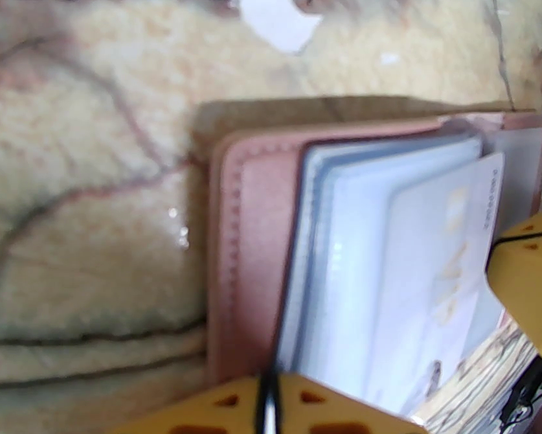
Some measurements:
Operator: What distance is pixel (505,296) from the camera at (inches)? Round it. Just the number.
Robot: 5
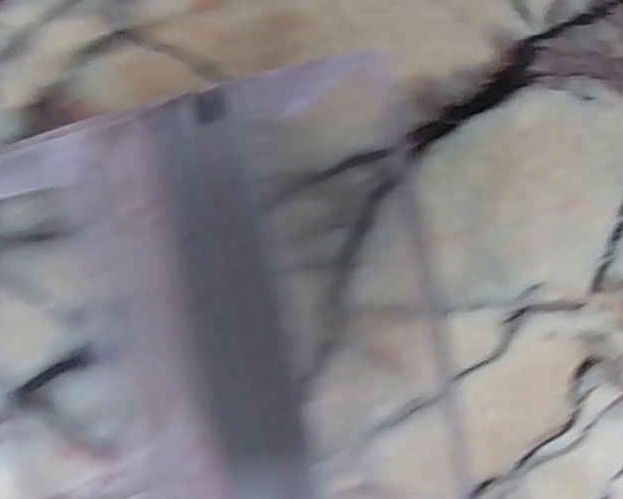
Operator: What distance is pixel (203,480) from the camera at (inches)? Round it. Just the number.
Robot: 7
